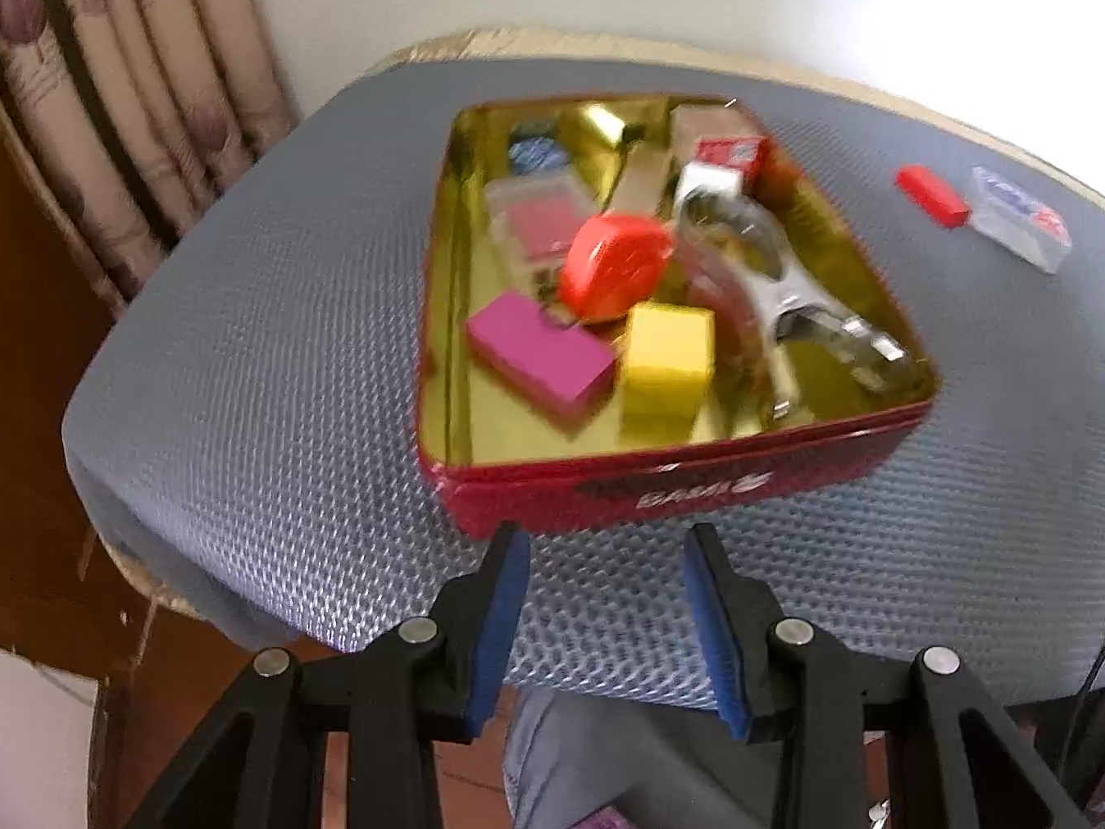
the yellow block seen at <665, 375> is the destination; in depth from the camera, the red block seen at <929, 190> goes closer
Since the red block seen at <929, 190> won't move, the pink block seen at <556, 364> must go to the right in the image to meet it.
Compared with the pink block seen at <556, 364>, the red block seen at <929, 190> is, in distance from the camera, farther.
For the pink block seen at <556, 364> versus the red block seen at <929, 190> in the camera frame, the vertical direction is down.
Along the image's vertical axis, the yellow block seen at <665, 375> is displaced from the red block seen at <929, 190> in this direction: down.
The horizontal direction the red block seen at <929, 190> must move in the image to reach the yellow block seen at <665, 375> is left.
